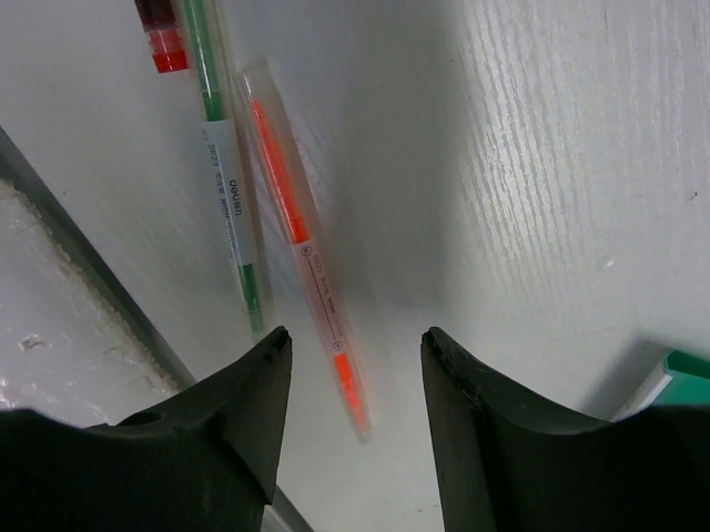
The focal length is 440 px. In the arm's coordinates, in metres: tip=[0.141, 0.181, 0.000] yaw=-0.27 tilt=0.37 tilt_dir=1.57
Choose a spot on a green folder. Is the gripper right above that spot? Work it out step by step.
Green folder: pixel (687, 371)
Spot straight below the gripper: (359, 310)
Offset right in the image ≈ 0.114 m
Offset up in the image ≈ -0.010 m
Image right, in the arm's axes = (cos(yaw), sin(yaw)) = (cos(-0.27), sin(-0.27)) = (0.964, -0.267)
Image up, in the arm's axes = (-sin(yaw), cos(yaw)) = (0.267, 0.964)
Move = offset right × image right + offset up × image up = 0.114 × (0.964, -0.267) + (-0.010) × (0.267, 0.964) = (0.107, -0.040) m
Goal = tip + move = (0.141, 0.181) + (0.107, -0.040) = (0.248, 0.141) m
Distance to move = √(0.107² + (-0.040)²) = 0.114 m
Lined up (within 0.02 m)? 0.114 ≥ 0.02, so no
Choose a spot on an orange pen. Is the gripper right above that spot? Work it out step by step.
Orange pen: pixel (305, 277)
Spot straight below the gripper: (359, 310)
Offset right in the image ≈ -0.020 m
Offset up in the image ≈ 0.014 m
Image right, in the arm's axes = (cos(yaw), sin(yaw)) = (cos(-0.27), sin(-0.27)) = (0.964, -0.267)
Image up, in the arm's axes = (-sin(yaw), cos(yaw)) = (0.267, 0.964)
Move = offset right × image right + offset up × image up = -0.020 × (0.964, -0.267) + 0.014 × (0.267, 0.964) = (-0.016, 0.019) m
Goal = tip + move = (0.141, 0.181) + (-0.016, 0.019) = (0.125, 0.200) m
Distance to move = √((-0.016)² + 0.019²) = 0.025 m
Lined up (within 0.02 m)? 0.025 ≥ 0.02, so no
